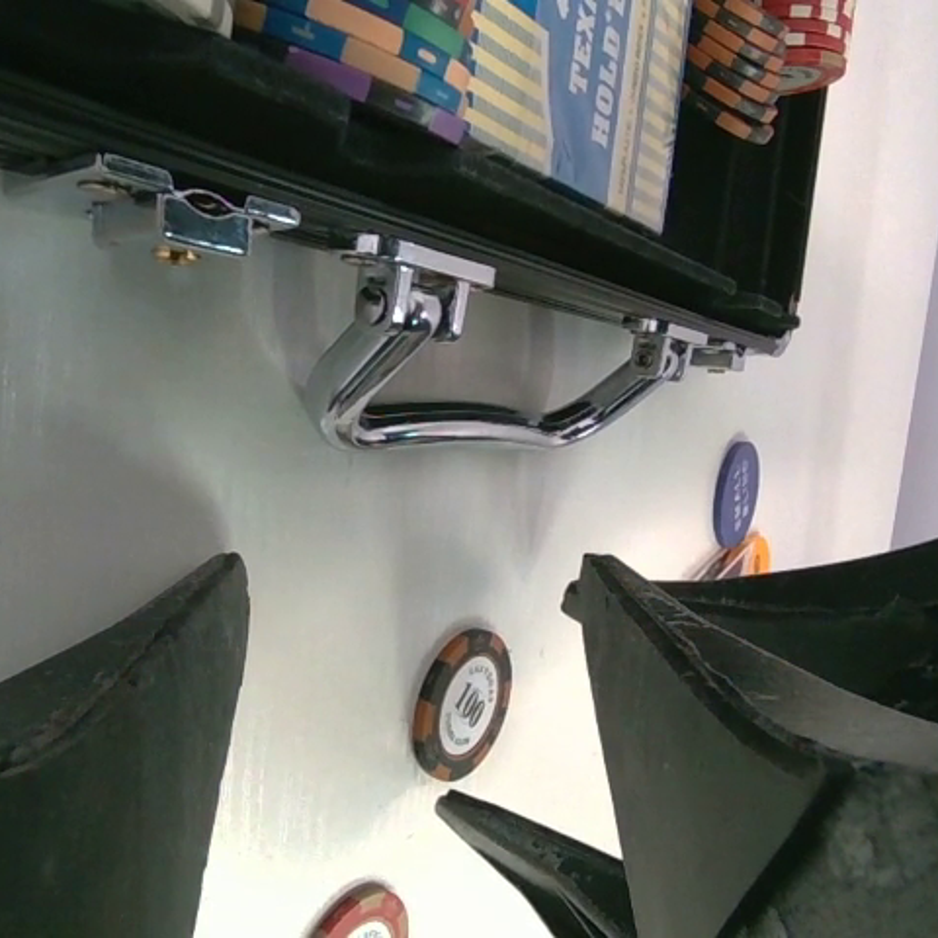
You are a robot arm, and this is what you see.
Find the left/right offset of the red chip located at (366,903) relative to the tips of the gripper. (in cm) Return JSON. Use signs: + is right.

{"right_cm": -1.1}

